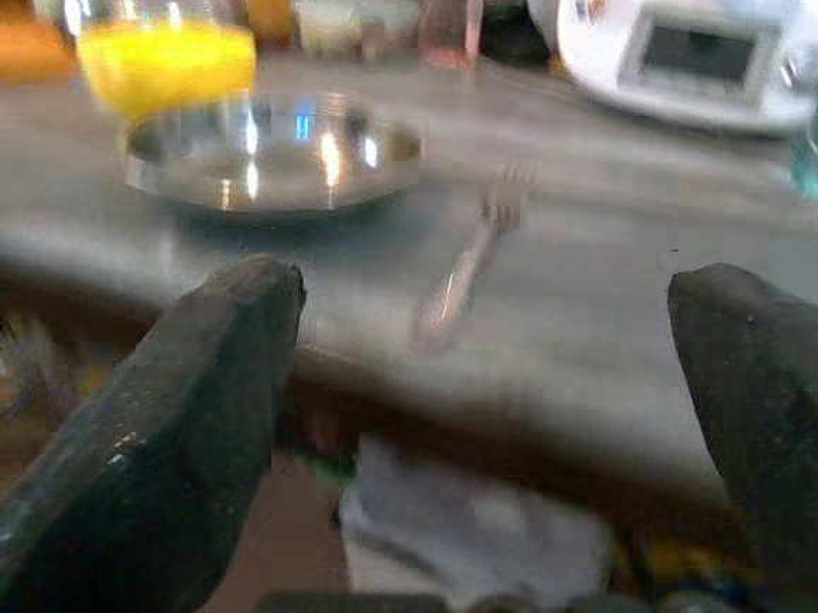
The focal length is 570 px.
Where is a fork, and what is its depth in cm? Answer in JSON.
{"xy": [438, 315], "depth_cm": 23.4}
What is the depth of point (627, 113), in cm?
55.1
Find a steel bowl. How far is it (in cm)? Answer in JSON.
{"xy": [252, 153], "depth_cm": 34.5}
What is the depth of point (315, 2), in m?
0.597
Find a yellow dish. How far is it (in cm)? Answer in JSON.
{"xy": [146, 69], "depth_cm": 32.0}
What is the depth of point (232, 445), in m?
0.070
